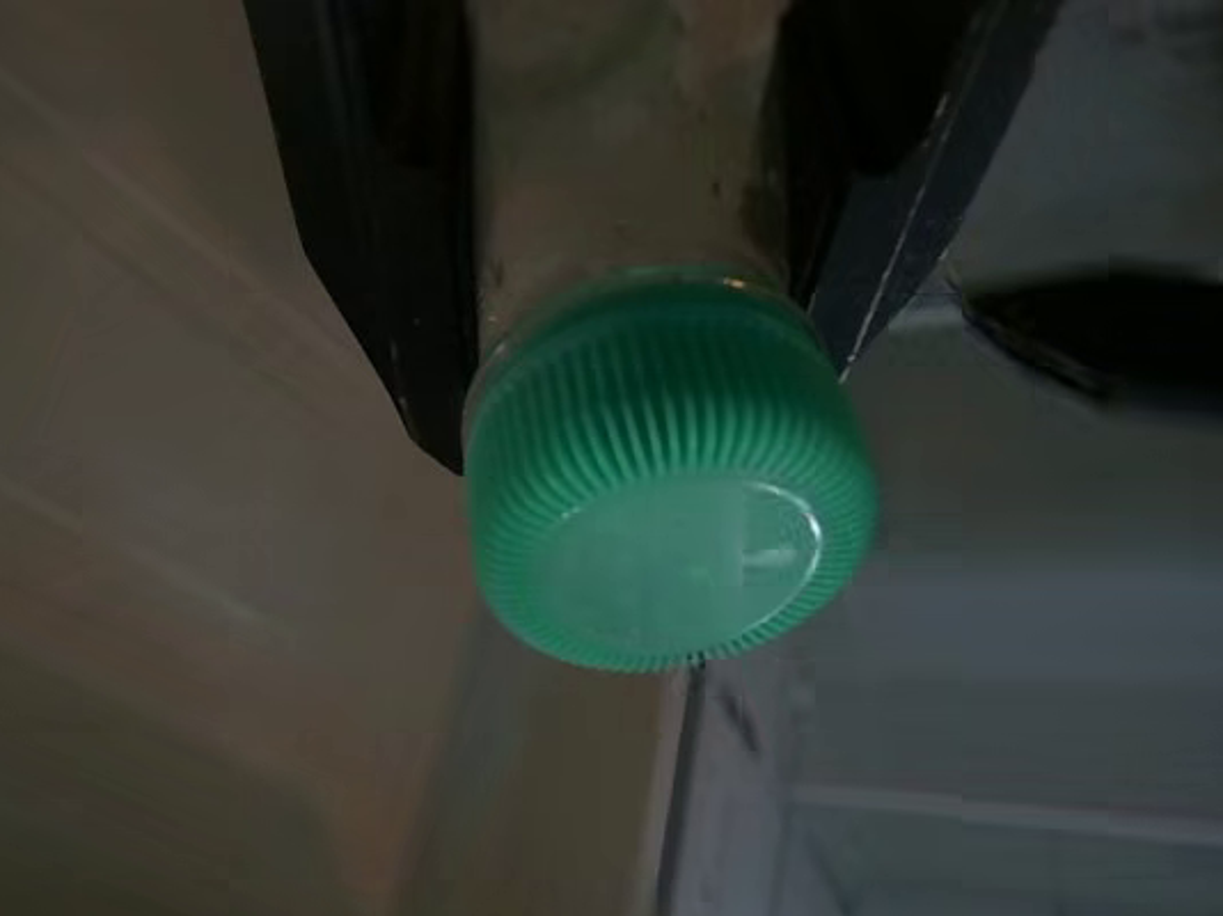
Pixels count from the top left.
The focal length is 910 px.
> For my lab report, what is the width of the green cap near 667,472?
~2.9 centimeters.
